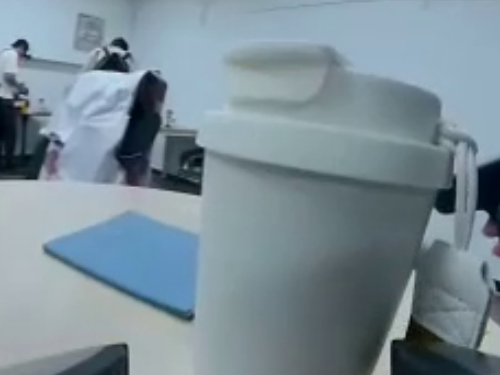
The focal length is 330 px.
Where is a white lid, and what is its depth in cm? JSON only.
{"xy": [297, 110], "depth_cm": 8.2}
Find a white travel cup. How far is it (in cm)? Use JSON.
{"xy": [325, 174], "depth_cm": 7.9}
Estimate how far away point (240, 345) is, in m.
0.100
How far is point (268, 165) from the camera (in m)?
0.083
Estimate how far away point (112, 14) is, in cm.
454.1
